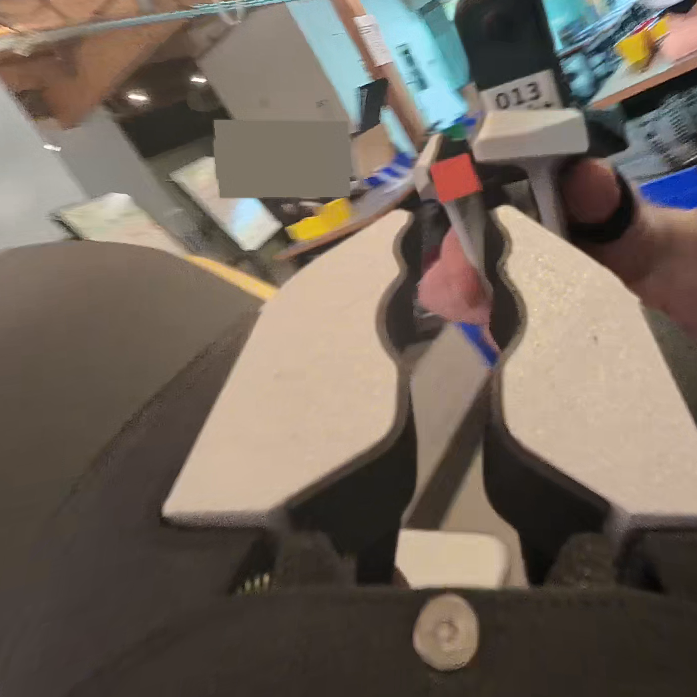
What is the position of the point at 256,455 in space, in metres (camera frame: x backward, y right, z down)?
(-0.076, -0.011, 0.013)

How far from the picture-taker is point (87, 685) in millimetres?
57

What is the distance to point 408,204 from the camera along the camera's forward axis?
8.201ft

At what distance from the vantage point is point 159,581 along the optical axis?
6.6 cm

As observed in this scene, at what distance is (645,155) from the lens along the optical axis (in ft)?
10.889

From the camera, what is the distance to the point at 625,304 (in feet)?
0.285

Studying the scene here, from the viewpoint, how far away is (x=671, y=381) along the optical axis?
74mm

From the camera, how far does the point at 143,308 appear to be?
469 mm

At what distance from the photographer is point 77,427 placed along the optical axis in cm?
37.9

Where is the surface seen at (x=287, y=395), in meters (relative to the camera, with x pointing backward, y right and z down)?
(-0.083, -0.008, 0.006)

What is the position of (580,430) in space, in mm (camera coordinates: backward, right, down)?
(-70, 31, 11)

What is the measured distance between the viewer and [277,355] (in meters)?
0.089
